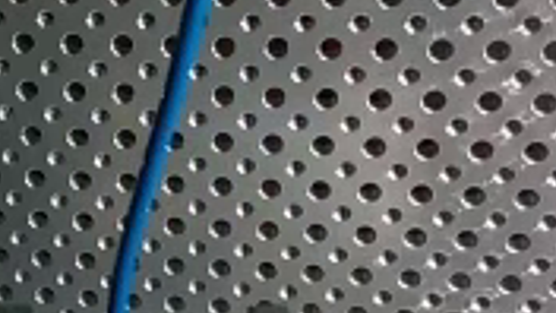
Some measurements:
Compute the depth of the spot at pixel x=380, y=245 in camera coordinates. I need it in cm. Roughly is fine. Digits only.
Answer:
41
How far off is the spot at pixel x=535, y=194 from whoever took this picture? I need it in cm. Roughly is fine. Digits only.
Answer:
40
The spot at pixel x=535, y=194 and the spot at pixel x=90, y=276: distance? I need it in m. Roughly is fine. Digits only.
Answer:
0.19
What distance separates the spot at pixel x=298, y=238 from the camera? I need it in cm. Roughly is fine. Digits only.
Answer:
41
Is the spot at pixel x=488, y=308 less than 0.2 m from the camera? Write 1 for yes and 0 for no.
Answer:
0
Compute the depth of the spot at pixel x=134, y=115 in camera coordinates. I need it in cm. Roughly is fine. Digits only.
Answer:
39
